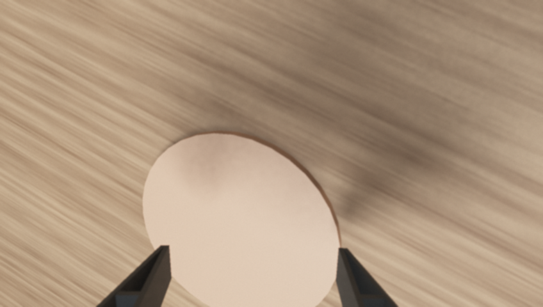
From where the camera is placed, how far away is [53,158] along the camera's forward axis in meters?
0.189

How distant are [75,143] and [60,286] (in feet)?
0.332

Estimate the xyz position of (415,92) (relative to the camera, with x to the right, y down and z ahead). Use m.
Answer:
(0.045, -0.019, 0.119)

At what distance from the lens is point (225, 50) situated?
136 mm

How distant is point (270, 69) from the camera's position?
133 millimetres

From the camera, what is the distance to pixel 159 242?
0.177 metres

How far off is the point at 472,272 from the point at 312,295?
0.061 m

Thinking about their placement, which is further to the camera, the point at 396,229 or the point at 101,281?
the point at 101,281

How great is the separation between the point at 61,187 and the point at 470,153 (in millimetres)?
185

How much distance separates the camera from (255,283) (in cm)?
16.5

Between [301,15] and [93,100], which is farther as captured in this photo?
[93,100]

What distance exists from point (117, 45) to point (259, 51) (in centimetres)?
6.1

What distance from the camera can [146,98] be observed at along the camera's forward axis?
0.511ft

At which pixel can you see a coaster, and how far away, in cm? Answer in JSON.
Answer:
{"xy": [242, 222], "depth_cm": 15.6}

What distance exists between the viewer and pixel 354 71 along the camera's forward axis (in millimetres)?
123

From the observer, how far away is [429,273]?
0.139 m

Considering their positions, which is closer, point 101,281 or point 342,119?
point 342,119

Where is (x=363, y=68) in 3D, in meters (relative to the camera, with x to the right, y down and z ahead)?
(0.029, -0.027, 0.122)
